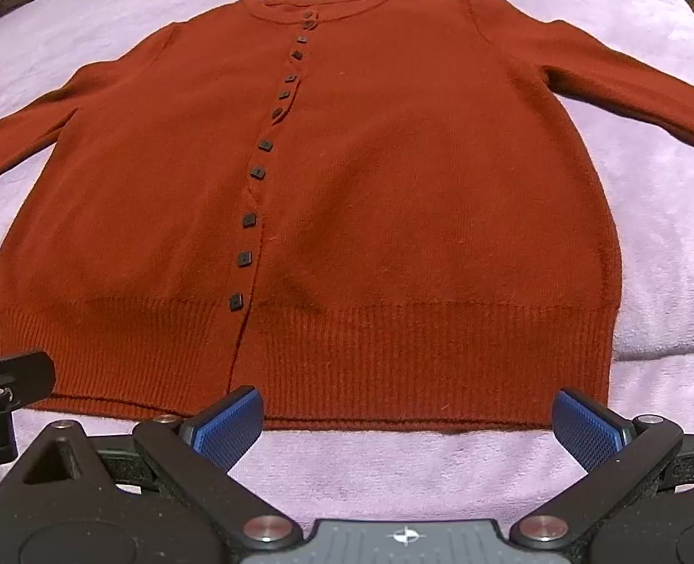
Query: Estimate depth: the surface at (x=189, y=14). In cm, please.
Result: 54.9
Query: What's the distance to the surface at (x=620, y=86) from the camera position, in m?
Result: 0.342
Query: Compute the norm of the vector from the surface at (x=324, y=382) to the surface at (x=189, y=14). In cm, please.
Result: 56.0
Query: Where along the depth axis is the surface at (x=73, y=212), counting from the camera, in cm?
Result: 33.6
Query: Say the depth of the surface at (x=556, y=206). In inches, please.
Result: 11.1
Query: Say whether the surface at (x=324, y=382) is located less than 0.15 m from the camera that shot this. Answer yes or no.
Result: no
